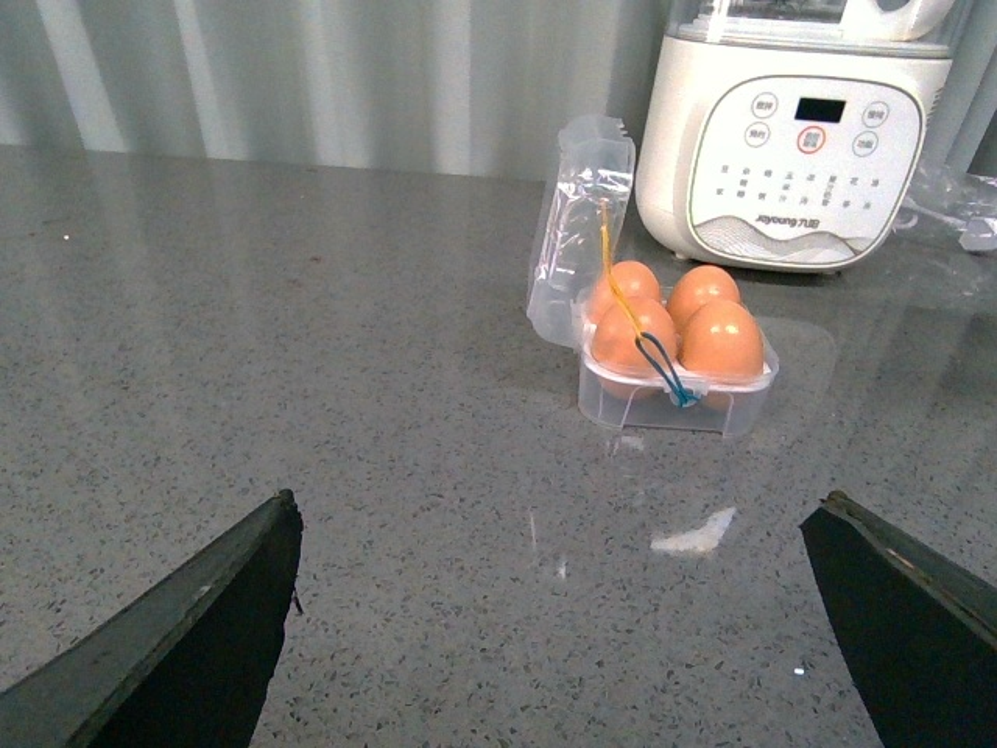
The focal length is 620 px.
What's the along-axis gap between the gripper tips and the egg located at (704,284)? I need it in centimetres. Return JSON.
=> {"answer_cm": 24.8}
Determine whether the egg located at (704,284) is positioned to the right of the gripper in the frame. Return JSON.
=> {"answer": true}
